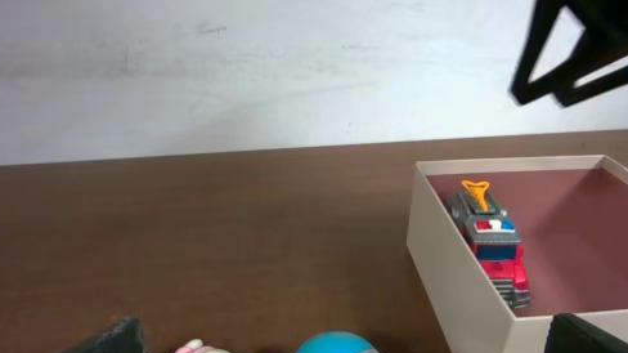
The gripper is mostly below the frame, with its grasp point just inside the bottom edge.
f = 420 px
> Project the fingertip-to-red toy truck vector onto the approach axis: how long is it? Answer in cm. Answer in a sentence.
The approach depth from the fingertips to the red toy truck is about 21.0 centimetres.
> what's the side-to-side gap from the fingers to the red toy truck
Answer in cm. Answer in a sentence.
In the left-right direction, the red toy truck is displaced from the claw by 10.5 centimetres right.
